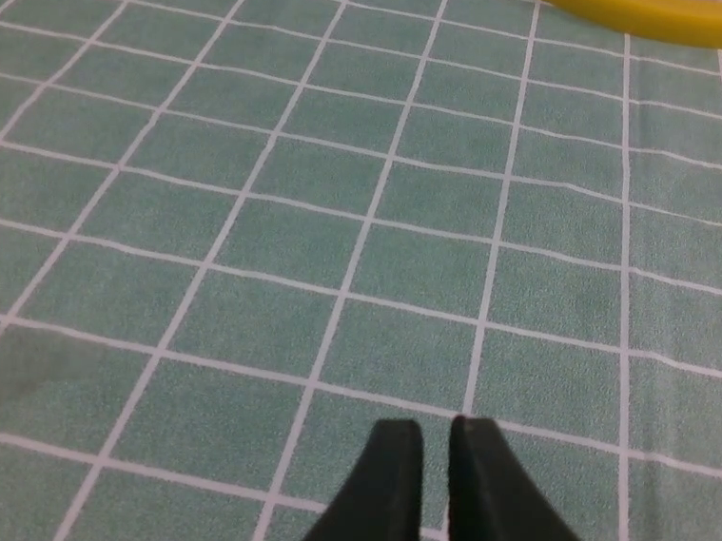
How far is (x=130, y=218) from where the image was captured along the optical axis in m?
0.311

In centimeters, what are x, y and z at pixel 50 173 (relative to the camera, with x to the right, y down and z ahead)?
(-11.5, -3.6, 32.5)

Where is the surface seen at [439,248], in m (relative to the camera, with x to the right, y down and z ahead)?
(0.029, -0.008, 0.315)

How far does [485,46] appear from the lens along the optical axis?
0.419 meters

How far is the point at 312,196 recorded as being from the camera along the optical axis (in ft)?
1.081

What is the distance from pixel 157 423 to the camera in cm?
25.2

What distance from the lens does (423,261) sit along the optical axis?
1.013ft

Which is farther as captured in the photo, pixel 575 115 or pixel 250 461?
pixel 575 115

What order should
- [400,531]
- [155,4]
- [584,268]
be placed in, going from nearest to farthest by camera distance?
[400,531] < [584,268] < [155,4]

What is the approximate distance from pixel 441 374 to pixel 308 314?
4.9cm

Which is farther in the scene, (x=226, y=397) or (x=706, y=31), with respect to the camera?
(x=706, y=31)

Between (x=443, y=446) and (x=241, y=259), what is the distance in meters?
0.099

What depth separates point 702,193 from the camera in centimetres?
35.1

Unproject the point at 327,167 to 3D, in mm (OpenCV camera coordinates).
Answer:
(-13, -41, 342)

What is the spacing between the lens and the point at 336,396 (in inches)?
10.39

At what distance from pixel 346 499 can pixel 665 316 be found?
0.235 m

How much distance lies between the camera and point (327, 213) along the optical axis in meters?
0.323

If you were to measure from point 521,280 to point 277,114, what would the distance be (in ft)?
0.426

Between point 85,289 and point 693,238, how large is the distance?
225 millimetres

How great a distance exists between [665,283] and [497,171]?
81 mm

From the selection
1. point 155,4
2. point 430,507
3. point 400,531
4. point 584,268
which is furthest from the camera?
point 155,4

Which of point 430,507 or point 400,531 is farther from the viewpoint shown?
point 430,507

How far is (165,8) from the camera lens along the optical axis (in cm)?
41.6
